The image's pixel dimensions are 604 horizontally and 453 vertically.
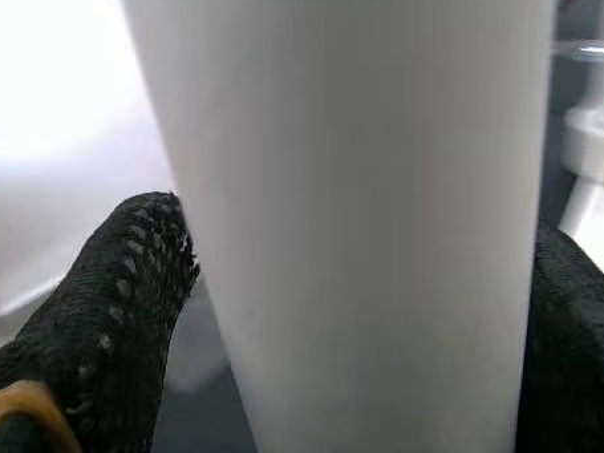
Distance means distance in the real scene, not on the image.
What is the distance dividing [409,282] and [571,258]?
28 mm

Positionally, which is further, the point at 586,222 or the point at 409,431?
the point at 586,222

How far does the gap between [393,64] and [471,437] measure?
0.043m

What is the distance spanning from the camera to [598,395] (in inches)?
2.32

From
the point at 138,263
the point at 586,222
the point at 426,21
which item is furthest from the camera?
the point at 586,222

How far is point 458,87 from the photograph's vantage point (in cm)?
5.3

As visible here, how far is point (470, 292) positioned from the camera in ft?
0.183

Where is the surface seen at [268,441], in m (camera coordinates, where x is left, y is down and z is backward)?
(0.005, 0.029, -0.074)

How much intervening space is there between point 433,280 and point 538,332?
0.065 ft

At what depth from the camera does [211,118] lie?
0.054m

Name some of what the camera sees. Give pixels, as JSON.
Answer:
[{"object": "white leg", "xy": [356, 185]}]

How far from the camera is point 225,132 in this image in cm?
5.4

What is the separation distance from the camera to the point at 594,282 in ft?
0.218

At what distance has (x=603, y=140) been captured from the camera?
0.371 metres

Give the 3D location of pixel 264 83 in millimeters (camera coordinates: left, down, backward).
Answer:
(4, -14, -51)

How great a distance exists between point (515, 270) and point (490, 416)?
0.018 metres

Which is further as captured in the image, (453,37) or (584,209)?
(584,209)

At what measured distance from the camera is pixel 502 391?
0.063 m
